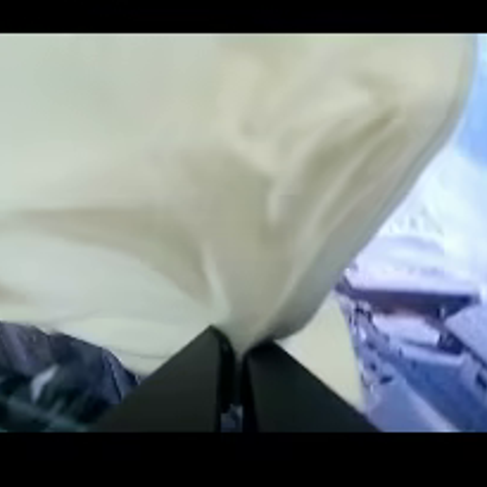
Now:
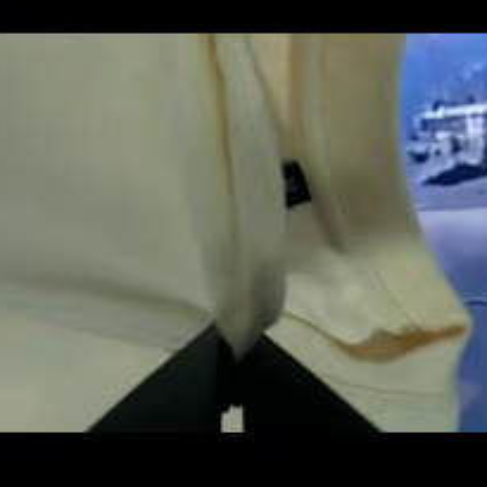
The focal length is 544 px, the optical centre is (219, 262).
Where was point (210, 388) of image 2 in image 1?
on the gripper
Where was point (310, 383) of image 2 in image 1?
on the gripper
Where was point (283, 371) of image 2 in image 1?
on the gripper
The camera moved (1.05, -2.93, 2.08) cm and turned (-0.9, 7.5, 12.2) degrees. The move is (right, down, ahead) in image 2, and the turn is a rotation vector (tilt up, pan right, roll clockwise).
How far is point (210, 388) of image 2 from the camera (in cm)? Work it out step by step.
Match in image 1: it moves with the camera, so can't triangulate
Depth by eye: about 11.6 cm
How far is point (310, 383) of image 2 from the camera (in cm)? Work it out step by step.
Match in image 1: it moves with the camera, so can't triangulate
Depth by eye: about 12.0 cm
